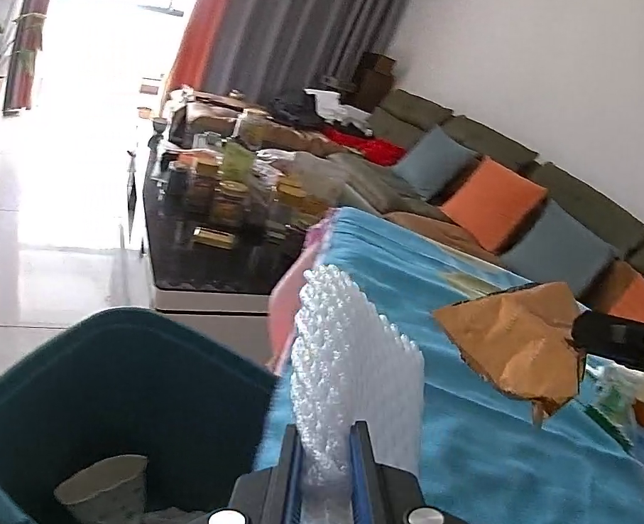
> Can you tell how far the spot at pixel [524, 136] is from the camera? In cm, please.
Around 237 centimeters
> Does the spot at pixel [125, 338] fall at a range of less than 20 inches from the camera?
Yep
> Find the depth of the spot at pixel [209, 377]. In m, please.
Around 0.31 meters
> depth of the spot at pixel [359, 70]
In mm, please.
Around 3652 millimeters
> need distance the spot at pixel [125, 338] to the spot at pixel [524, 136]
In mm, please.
Around 2617 millimeters
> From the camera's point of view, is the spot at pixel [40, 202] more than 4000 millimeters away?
Nope
